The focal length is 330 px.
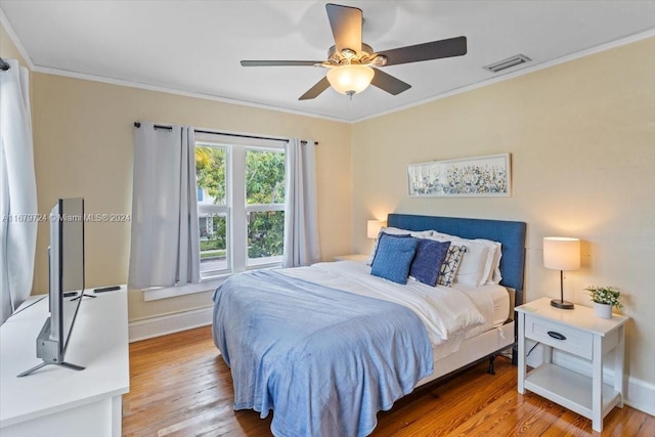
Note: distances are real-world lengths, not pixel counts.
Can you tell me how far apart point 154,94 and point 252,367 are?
2.89m

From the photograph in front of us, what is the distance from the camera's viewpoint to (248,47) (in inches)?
97.7

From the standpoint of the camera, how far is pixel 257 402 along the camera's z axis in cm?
189

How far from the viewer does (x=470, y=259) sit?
114 inches

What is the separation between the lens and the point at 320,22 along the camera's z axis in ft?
6.97

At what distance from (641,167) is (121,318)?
3488 millimetres

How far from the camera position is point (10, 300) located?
208cm

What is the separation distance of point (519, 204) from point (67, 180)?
4.09 meters

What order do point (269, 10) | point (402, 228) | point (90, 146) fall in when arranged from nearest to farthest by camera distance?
point (269, 10), point (90, 146), point (402, 228)

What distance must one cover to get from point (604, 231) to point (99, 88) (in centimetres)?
444

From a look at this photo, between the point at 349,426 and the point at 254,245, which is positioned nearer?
the point at 349,426

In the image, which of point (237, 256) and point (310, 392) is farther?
point (237, 256)

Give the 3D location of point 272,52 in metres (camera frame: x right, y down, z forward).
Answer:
(-0.42, -1.27, 2.54)

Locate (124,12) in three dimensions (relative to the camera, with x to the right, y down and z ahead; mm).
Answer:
(-1253, -1269, 2043)

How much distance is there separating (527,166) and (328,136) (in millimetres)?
2533

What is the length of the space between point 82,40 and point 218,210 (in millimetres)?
1957

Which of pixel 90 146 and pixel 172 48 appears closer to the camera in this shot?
pixel 172 48

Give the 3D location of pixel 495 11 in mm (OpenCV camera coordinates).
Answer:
(1028, -1262, 2021)

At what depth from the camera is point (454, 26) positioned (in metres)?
2.18

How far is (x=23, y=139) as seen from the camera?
2100mm

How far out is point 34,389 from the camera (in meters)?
1.12

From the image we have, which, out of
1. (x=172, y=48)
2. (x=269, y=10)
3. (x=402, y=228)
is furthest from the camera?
(x=402, y=228)

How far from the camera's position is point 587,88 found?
253 centimetres
